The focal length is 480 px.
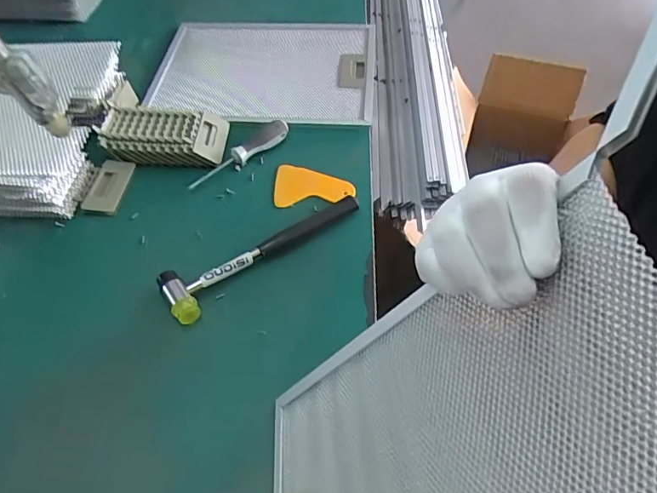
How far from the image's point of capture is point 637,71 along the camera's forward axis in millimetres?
228

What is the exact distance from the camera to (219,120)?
26.08 inches

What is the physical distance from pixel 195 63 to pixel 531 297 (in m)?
0.815

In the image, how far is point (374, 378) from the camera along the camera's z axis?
0.343 metres

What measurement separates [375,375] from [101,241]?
1.270ft

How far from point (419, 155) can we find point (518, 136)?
270 millimetres

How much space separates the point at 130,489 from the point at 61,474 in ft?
0.193

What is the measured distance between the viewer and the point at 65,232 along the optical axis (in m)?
0.577

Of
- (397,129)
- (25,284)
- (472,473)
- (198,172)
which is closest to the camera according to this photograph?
(472,473)

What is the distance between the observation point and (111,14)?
92.9cm

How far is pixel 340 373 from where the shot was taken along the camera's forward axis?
371 millimetres

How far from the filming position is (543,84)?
1188 mm

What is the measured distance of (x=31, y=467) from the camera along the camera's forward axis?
409 mm

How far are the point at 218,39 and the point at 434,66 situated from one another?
54.3 centimetres

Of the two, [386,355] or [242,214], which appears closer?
[386,355]

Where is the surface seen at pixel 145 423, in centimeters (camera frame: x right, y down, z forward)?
(-17.2, 16.7, 45.3)

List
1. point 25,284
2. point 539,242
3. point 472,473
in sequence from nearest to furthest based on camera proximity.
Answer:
point 539,242 < point 472,473 < point 25,284

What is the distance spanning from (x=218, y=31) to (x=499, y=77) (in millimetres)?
717

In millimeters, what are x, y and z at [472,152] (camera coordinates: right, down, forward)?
(404, -262, 1345)

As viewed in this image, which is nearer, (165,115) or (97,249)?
(97,249)

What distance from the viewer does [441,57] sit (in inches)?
44.29

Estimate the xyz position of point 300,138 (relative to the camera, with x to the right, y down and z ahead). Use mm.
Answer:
(-39, -151, 673)

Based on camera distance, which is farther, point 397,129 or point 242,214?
point 397,129
